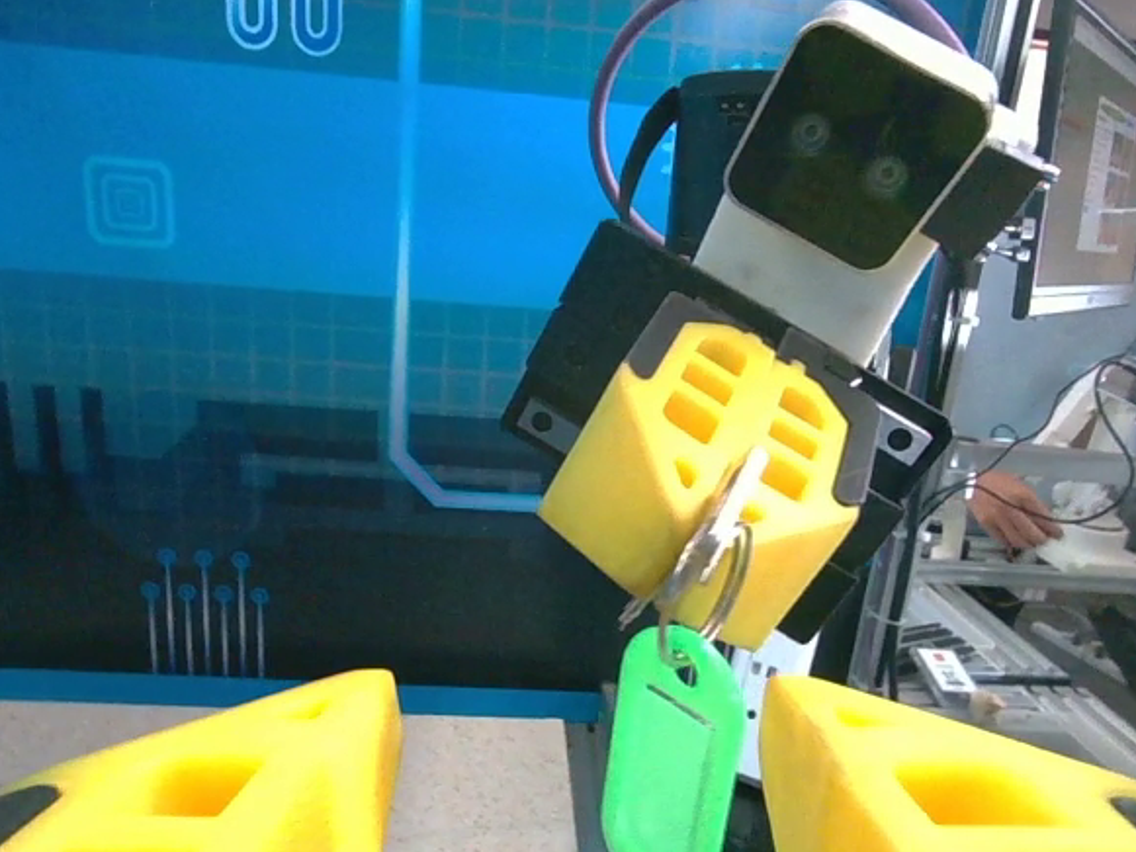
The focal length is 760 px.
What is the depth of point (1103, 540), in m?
1.229
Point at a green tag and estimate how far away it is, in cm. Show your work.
Pixel: (675, 761)
Opposite edges: (609, 757), (736, 775)
Size in pixels = √((736 - 609)² + (775 - 757)²) = 128 px
True size ≈ 1.8 cm
Depth = focal length · true size / size in pixels = 760 · 1.8 / 128 = 10.7 cm
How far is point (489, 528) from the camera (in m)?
0.781
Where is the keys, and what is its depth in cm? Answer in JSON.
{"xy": [718, 536], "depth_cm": 11.4}
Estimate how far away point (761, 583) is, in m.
0.126
